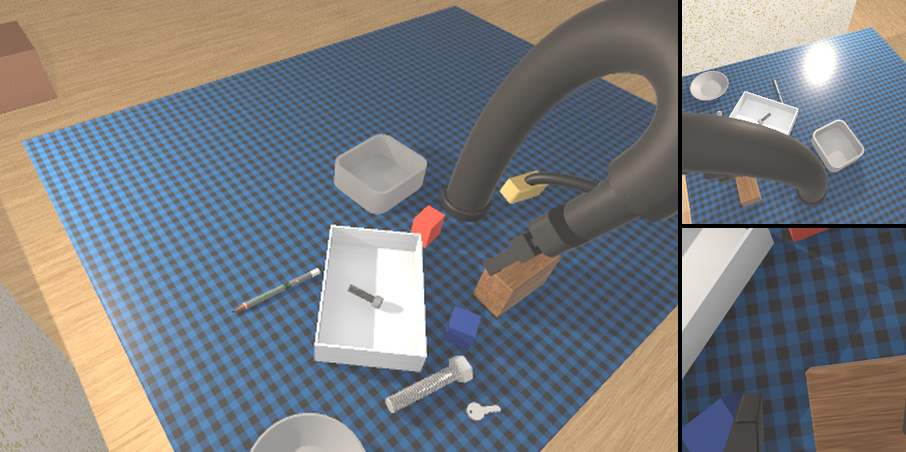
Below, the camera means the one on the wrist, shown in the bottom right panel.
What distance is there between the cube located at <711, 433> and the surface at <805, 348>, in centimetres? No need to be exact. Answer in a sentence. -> The real-world distance between the cube located at <711, 433> and the surface at <805, 348> is approximately 9 centimetres.
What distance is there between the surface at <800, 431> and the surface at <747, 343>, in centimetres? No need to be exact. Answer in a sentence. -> The real-world distance between the surface at <800, 431> and the surface at <747, 343> is approximately 8 centimetres.
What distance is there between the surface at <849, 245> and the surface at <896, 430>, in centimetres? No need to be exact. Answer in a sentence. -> The real-world distance between the surface at <849, 245> and the surface at <896, 430> is approximately 15 centimetres.
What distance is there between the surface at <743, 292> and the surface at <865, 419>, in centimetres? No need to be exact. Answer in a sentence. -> The real-world distance between the surface at <743, 292> and the surface at <865, 419> is approximately 14 centimetres.
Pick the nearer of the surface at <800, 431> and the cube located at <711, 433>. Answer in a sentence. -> Looking at the surface at <800, 431> and the cube located at <711, 433>, the camera sits closer to the cube located at <711, 433>.
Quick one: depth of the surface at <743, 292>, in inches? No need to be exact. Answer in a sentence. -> Relative to the camera, the surface at <743, 292> sits at a depth of 8 inches.
